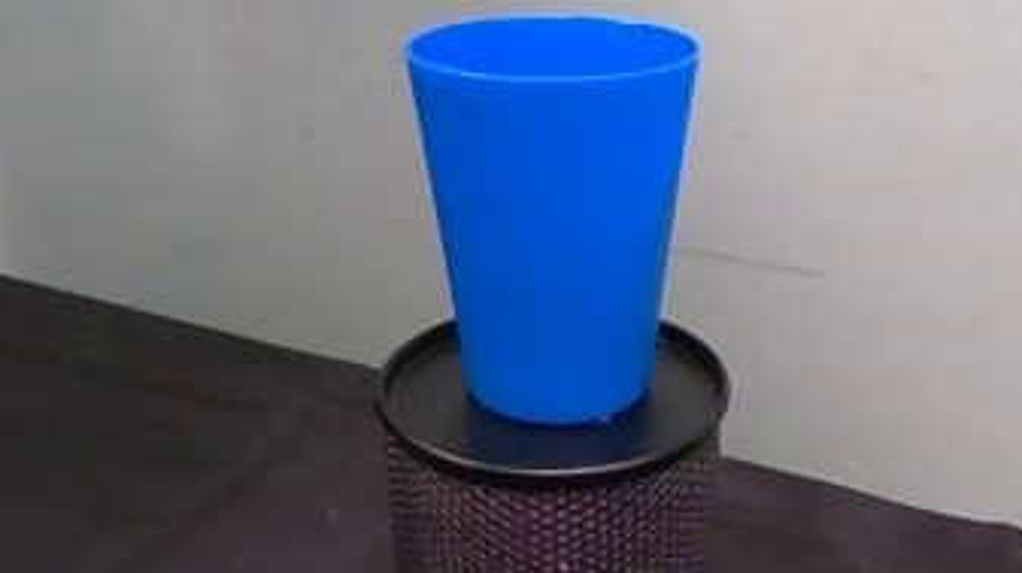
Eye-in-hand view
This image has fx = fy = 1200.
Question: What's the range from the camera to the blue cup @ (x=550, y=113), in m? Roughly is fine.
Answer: I'd say 0.23 meters.

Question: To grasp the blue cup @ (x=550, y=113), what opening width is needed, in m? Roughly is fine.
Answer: It measures about 0.05 meters.

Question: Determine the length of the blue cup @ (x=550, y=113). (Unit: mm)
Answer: 95 millimeters end to end.

